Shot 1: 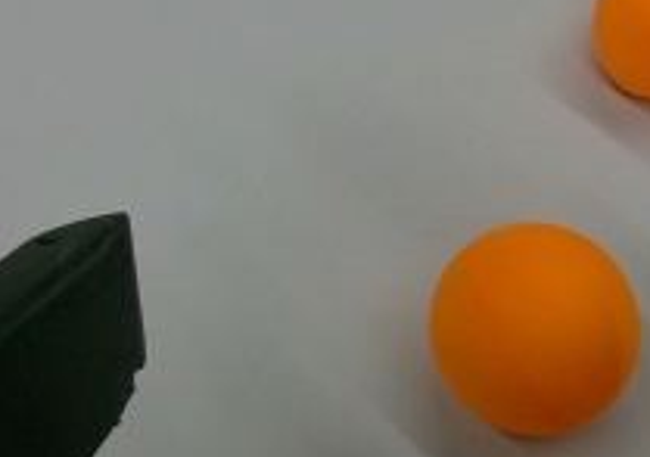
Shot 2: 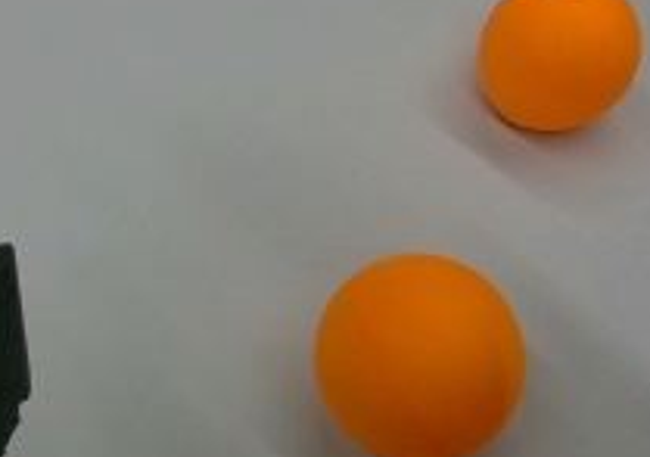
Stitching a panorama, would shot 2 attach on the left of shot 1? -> no
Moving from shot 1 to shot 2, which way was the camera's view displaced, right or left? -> right
